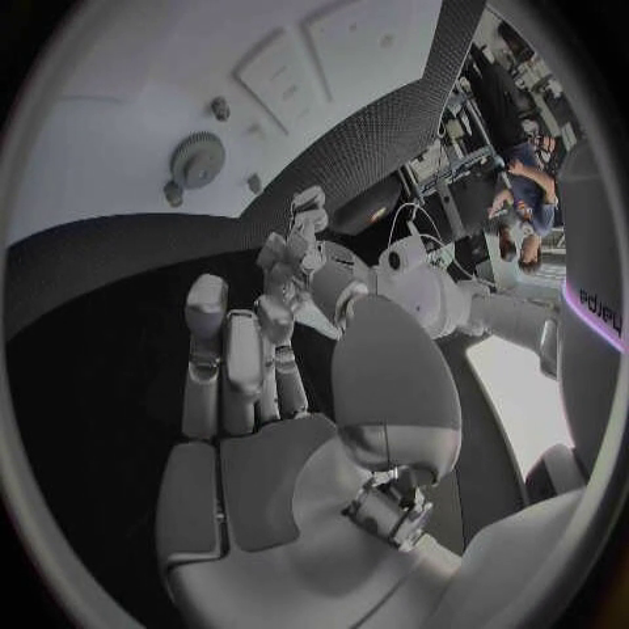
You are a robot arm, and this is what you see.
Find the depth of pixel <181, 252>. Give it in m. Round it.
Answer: 0.28 metres
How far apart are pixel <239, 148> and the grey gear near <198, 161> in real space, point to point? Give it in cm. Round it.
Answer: 6 centimetres
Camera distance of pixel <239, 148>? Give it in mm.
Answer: 167 millimetres
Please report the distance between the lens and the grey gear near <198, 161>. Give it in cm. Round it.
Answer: 13 centimetres
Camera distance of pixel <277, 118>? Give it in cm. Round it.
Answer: 15 centimetres
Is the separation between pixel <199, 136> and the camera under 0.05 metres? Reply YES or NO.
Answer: NO
